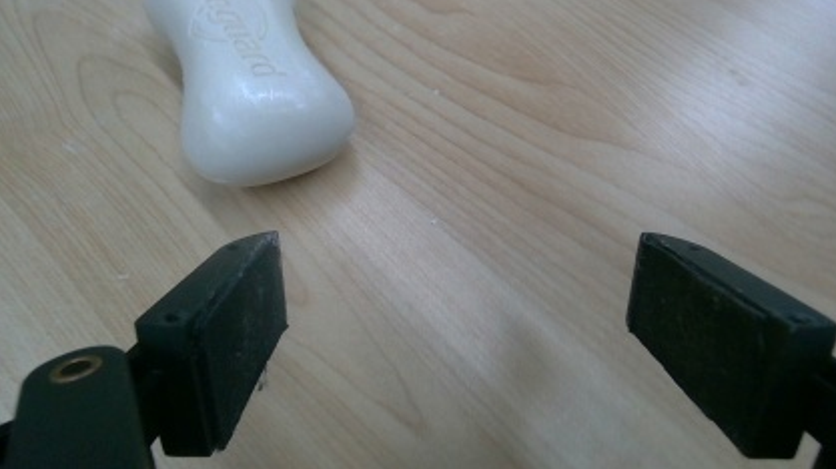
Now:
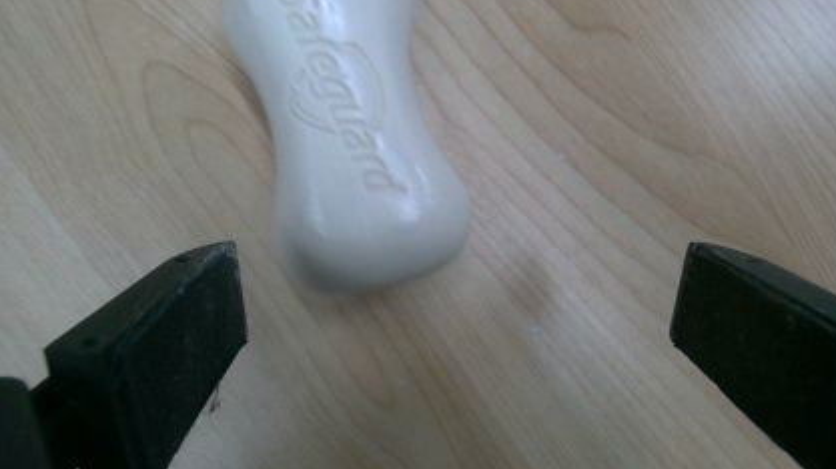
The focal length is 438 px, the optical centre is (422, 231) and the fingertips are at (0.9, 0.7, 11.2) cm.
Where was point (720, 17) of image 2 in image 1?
out of view
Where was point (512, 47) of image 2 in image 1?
[385, 26]
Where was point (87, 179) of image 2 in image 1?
[17, 141]
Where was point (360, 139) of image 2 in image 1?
[248, 45]
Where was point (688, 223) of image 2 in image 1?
[554, 129]
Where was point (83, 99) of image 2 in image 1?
[22, 84]
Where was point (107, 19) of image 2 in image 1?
[51, 31]
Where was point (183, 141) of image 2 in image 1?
[110, 107]
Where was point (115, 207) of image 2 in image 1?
[41, 160]
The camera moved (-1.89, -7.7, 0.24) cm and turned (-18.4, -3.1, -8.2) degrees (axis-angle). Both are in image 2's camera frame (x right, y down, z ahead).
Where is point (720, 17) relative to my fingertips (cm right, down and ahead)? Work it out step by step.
Match in image 1: out of view, so can't triangulate
Estimated depth: about 14.6 cm
Right of the camera: about 10.1 cm
Down from the camera: about -7.3 cm
From the fingertips = (right, down, depth) - fingertips = (10.1, -7.3, 14.6) - (0.9, 0.7, 11.2) = (9.2, -8.0, 3.4) cm
Between the fingers? no
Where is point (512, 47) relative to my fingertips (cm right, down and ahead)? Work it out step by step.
Match in image 1: (385, 26)
Lens distortion: small
Without the rotation = (385, 26) rotated by (18.4, 3.1, 8.2) degrees = (451, -186)
Parallax in y = -186 - 47 = -233 px
Pixels from centre = -186 - 231 = -417 px
Depth = (focal length * move down - pixels from centre * move ahead) / parallax = (438 * (-7.7) - (-417) * 0.24) / (-233) = (-3372.6 - (-100.08)) / (-233) = -3272.52 / (-233) = 14.0 cm
Right of the camera = (x - centre x) * depth / focal length = (512 - 422) * 14.0 / 438 = 2.9 cm
Down from the camera = (y - centre y) * depth / focal length = (47 - 231) * 14.0 / 438 = -5.9 cm
From the fingertips = (right, down, depth) - fingertips = (2.9, -5.9, 14.0) - (0.9, 0.7, 11.2) = (2.0, -6.6, 2.8) cm
Between the fingers? no
